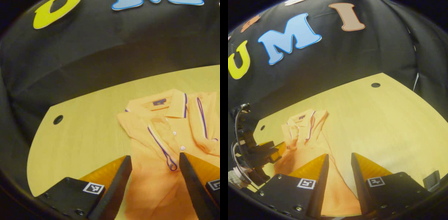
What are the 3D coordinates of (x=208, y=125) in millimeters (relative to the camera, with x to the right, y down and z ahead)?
(202, 42, 175)

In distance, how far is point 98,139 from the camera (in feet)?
1.01

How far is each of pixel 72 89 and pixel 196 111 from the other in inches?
20.96

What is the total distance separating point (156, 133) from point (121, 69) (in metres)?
0.36

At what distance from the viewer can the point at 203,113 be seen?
200mm

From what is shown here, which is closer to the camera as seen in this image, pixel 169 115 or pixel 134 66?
pixel 169 115

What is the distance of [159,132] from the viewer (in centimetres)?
22.9

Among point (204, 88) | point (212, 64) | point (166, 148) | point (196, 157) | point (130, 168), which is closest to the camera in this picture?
point (196, 157)

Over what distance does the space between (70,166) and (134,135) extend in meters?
0.20

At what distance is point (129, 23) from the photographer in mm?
334

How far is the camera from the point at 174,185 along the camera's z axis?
0.14 meters

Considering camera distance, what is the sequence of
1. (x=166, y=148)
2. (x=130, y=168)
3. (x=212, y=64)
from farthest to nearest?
1. (x=212, y=64)
2. (x=166, y=148)
3. (x=130, y=168)

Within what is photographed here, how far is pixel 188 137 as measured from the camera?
197 millimetres

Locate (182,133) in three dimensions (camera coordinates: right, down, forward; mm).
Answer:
(152, 62, 210)

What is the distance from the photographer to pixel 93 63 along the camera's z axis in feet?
1.51

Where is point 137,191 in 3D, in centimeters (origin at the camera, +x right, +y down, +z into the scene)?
(3.0, 16.5, 15.5)

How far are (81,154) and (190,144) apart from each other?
267mm

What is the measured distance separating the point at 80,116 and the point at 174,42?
509 mm

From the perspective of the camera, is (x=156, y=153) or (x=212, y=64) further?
(x=212, y=64)

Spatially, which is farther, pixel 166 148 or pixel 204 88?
pixel 204 88

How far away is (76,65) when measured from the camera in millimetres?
470

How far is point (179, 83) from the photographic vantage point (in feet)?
1.21

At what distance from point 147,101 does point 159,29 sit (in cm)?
34.5
